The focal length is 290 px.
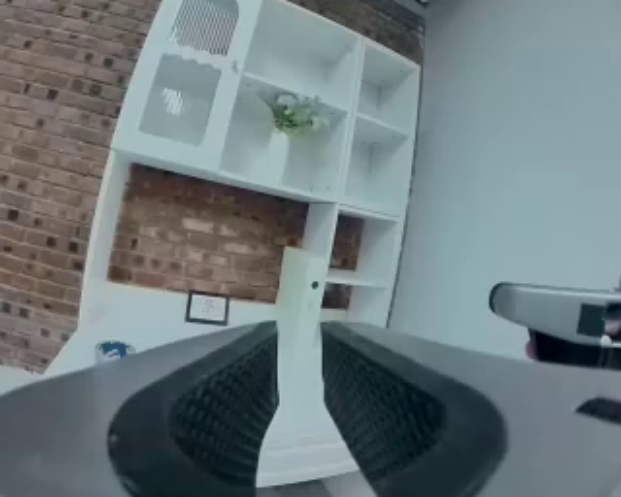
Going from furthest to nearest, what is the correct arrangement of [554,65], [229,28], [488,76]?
[488,76] > [554,65] > [229,28]

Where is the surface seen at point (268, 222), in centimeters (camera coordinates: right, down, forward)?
(-17.3, -10.5, 121.0)

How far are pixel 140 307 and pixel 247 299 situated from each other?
1.378 ft

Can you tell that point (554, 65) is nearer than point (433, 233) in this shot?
Yes

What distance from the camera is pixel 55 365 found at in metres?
0.526

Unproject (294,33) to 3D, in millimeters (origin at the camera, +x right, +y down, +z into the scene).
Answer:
(-59, -808, 919)

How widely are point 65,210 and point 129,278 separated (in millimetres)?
347

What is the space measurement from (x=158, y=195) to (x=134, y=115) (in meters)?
0.394

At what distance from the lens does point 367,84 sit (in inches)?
47.16

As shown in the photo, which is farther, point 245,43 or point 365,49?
point 365,49

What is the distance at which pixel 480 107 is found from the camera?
3.807 feet

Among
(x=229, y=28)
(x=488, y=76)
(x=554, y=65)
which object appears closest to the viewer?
(x=229, y=28)

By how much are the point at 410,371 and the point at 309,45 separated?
4.014 feet

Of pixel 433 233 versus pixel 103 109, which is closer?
pixel 103 109

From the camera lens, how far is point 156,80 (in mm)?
667

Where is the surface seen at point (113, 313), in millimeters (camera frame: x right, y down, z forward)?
(-673, 254, 924)

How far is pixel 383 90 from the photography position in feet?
3.963

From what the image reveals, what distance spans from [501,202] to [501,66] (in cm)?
63.5

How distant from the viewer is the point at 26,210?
81.4cm

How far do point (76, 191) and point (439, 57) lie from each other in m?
1.881

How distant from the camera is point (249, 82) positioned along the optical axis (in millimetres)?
821

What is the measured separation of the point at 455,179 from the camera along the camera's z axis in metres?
1.290

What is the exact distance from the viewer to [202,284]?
113.9cm
